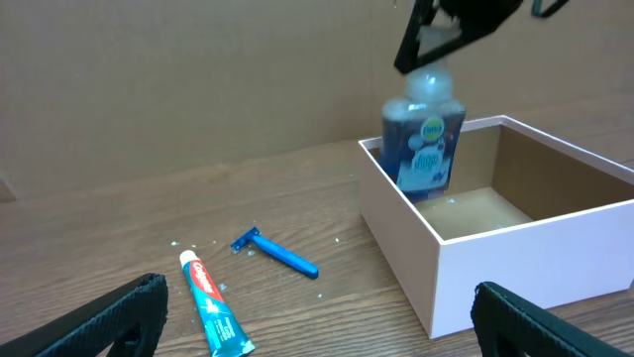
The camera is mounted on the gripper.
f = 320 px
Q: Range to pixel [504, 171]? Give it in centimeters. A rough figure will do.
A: 40
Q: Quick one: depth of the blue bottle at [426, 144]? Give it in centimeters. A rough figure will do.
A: 31
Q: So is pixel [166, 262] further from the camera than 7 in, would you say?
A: Yes.
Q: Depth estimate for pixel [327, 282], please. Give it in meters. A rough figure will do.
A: 0.33
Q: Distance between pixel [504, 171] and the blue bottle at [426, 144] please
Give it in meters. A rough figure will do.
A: 0.16
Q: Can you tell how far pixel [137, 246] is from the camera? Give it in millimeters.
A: 413
